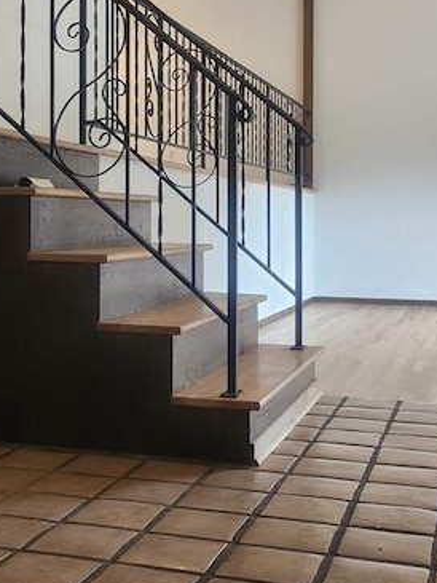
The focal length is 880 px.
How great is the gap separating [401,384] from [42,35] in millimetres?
2445

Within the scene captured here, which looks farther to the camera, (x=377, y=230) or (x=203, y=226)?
(x=377, y=230)

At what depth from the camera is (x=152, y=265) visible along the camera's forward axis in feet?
10.3

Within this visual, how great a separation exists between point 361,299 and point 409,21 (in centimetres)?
263

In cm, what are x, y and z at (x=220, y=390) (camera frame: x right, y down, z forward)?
(0, 30, 274)

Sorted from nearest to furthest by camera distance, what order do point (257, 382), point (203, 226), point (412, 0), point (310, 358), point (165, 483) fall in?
1. point (165, 483)
2. point (257, 382)
3. point (310, 358)
4. point (203, 226)
5. point (412, 0)

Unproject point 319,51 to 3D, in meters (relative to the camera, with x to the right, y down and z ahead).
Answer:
(0.98, -2.31, 8.36)

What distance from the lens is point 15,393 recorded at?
2.77m

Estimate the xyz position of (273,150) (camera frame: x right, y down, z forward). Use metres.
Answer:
(0.49, -1.27, 7.84)

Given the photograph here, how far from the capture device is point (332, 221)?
27.7 ft

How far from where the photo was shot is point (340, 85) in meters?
8.32

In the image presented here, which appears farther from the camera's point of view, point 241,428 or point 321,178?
point 321,178

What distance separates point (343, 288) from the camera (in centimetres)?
846

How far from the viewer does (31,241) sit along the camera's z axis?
2.72m

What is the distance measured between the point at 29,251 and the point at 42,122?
189 centimetres

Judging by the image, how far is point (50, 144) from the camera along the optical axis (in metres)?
3.01

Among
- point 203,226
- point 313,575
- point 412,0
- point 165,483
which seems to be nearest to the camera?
point 313,575

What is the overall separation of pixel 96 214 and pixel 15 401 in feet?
2.63

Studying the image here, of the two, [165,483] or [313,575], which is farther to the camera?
[165,483]

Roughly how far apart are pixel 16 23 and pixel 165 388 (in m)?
2.30

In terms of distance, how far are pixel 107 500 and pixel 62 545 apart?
12.6 inches

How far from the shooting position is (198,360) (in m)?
2.93

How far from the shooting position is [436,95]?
8.11 meters
